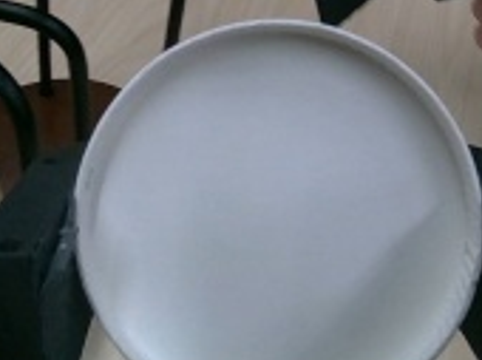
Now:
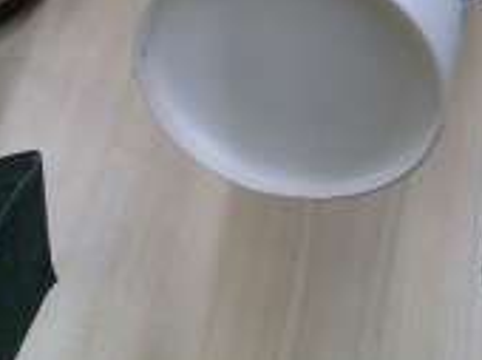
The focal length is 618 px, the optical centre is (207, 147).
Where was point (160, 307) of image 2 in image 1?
out of view
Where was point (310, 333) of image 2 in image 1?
out of view
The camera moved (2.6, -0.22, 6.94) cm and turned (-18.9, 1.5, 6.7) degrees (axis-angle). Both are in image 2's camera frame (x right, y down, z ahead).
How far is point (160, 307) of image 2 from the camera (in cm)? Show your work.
Same point in image 1: out of view, so can't triangulate
Depth by eye: about 18.1 cm
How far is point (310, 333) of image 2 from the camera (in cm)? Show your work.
Same point in image 1: out of view, so can't triangulate
Depth by eye: about 18.2 cm
